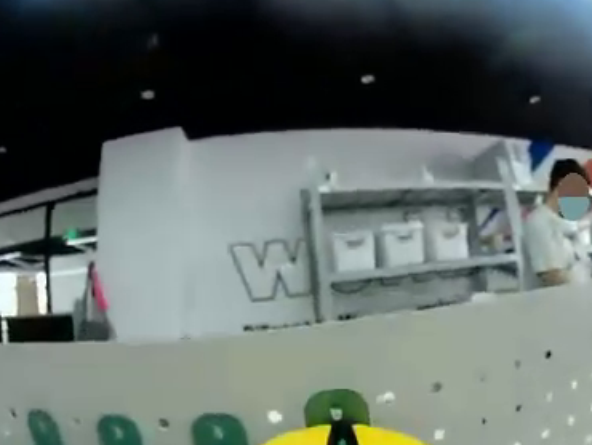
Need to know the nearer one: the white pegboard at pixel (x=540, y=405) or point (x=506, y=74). white pegboard at pixel (x=540, y=405)
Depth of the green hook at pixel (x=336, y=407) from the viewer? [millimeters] 107
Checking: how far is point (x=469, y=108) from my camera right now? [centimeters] 258.9
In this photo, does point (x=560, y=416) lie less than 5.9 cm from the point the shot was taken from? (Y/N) N.
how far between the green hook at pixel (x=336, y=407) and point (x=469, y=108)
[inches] 121.7
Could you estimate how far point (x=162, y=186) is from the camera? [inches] 100.3
